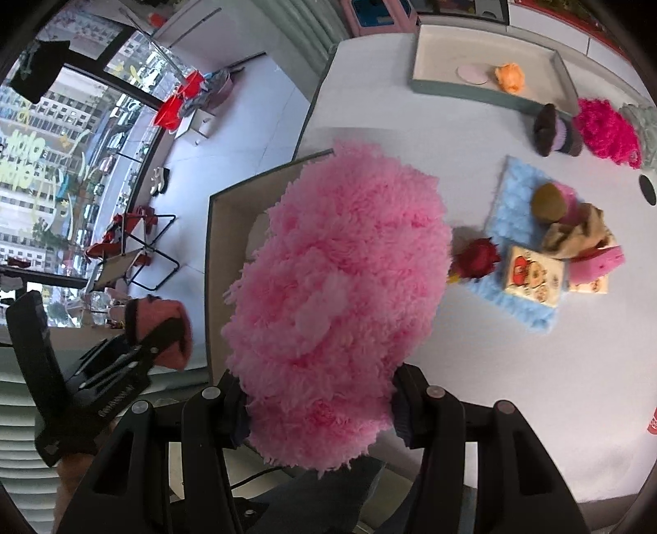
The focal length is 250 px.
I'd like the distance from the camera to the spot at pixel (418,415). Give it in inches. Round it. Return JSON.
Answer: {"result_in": 3}
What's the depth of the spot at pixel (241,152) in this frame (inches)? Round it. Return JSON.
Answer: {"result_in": 50}
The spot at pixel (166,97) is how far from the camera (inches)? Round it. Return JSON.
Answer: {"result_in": 65}
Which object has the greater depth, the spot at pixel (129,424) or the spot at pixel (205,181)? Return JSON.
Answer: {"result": "spot at pixel (205,181)"}
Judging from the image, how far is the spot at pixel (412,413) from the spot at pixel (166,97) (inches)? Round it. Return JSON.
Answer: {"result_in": 115}
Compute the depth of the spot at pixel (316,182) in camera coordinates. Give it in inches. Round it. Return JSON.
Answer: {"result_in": 4}
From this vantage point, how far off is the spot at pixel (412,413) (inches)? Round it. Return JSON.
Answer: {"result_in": 3}
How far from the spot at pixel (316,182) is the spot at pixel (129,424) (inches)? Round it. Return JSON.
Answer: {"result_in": 4}
